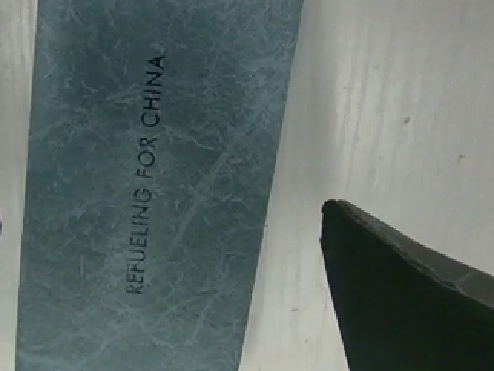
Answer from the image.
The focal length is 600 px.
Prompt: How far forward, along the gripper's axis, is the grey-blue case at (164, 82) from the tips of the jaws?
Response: 27 millimeters

